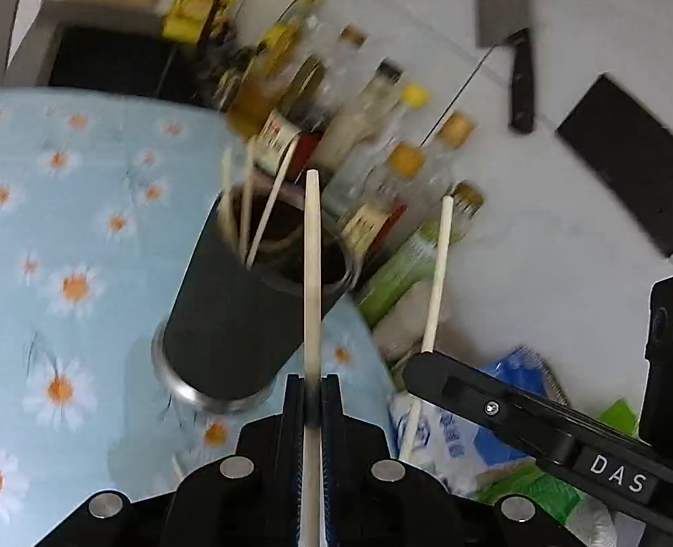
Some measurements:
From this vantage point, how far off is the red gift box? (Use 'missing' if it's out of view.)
missing
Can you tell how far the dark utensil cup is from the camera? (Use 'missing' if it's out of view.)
26.0 centimeters.
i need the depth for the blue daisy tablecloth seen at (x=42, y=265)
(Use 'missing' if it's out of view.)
32.8 centimeters.
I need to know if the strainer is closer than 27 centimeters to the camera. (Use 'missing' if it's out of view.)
missing
